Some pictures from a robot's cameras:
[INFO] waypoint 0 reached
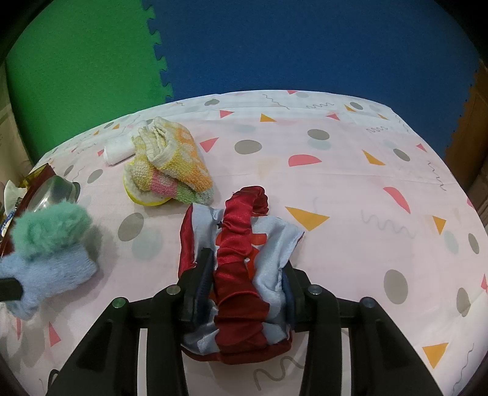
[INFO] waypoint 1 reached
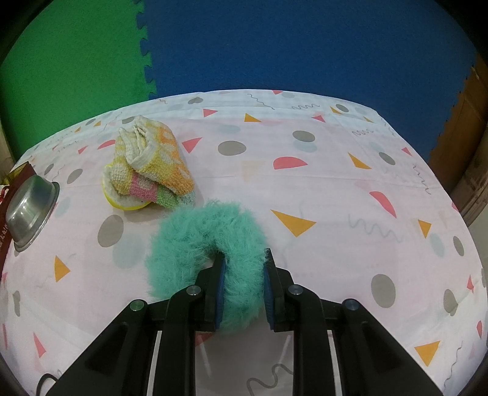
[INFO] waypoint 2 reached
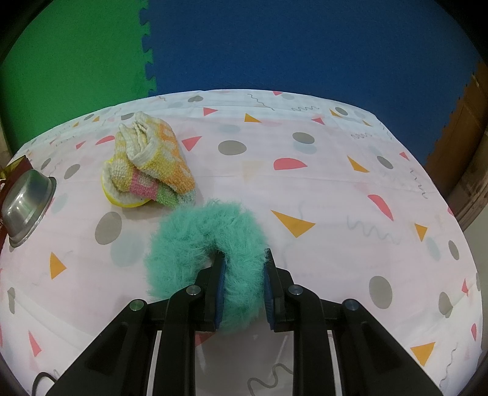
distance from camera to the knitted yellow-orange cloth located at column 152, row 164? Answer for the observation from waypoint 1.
11.0 cm
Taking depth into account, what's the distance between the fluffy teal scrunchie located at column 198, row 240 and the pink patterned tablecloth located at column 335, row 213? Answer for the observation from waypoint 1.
11.6 cm
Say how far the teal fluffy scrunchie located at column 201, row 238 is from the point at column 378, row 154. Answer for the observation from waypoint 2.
29.6 cm
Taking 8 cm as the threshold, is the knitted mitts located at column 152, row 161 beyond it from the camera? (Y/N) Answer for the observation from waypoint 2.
Y
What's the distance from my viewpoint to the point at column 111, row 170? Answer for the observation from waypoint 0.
22.0 cm
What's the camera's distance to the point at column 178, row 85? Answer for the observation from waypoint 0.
36.1 cm
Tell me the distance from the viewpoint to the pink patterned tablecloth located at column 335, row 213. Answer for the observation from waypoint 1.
15.0 cm
